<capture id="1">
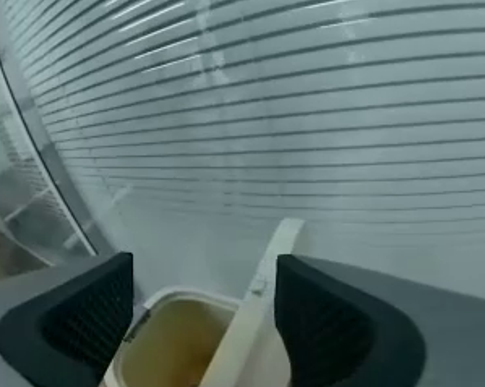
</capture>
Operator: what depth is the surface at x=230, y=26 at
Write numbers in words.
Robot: twenty centimetres
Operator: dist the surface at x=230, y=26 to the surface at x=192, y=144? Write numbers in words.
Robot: sixteen centimetres
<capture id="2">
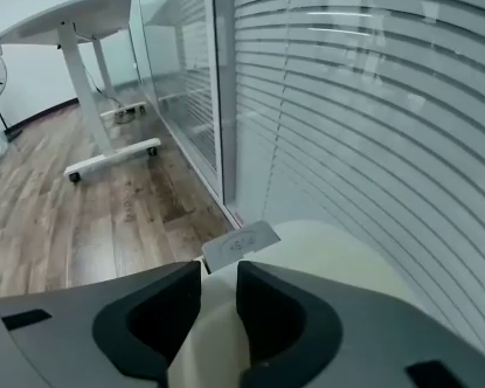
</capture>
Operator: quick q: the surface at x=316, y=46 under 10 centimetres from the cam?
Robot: no
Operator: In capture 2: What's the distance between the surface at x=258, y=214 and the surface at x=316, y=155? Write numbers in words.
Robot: twenty-five centimetres
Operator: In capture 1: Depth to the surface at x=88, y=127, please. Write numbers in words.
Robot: thirty-six centimetres
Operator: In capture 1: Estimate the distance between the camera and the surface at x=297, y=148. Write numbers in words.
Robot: twenty-seven centimetres
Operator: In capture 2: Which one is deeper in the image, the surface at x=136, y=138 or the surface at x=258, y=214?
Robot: the surface at x=136, y=138
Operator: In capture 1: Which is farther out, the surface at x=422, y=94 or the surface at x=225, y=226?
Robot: the surface at x=225, y=226
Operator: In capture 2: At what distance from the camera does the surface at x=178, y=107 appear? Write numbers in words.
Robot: sixty-nine centimetres
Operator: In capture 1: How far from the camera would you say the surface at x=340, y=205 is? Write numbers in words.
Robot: thirty centimetres
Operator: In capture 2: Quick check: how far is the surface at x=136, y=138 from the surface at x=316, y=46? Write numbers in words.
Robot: one hundred fourteen centimetres
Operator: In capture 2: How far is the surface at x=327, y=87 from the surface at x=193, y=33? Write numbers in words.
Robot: forty-one centimetres
